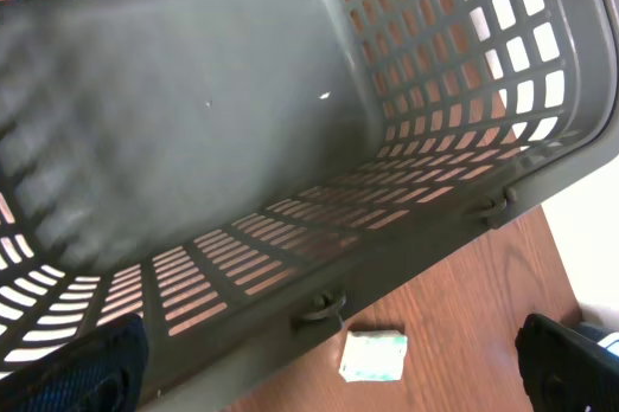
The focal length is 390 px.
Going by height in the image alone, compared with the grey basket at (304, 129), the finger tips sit lower.
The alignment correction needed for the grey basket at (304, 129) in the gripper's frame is 3 centimeters to the left and 4 centimeters down.
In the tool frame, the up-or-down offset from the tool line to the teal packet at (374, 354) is 28 centimeters down.
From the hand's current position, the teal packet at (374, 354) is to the right.
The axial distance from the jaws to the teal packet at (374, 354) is 25 centimeters.
